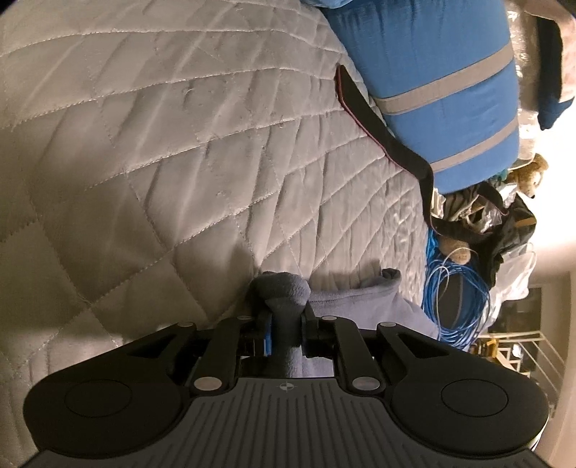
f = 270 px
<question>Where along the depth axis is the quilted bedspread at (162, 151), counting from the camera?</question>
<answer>The range from the camera to the quilted bedspread at (162, 151) is 11.6 centimetres.</answer>
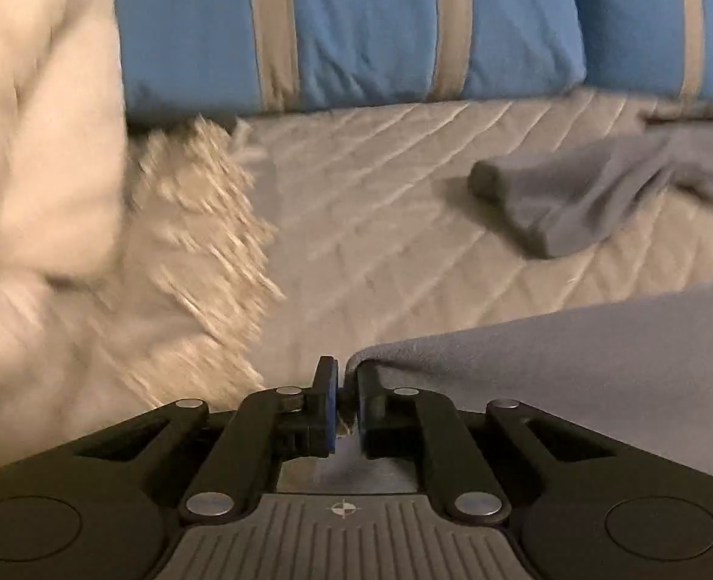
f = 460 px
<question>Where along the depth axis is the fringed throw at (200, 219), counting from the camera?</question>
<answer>The range from the camera to the fringed throw at (200, 219) is 37.2 centimetres.</answer>
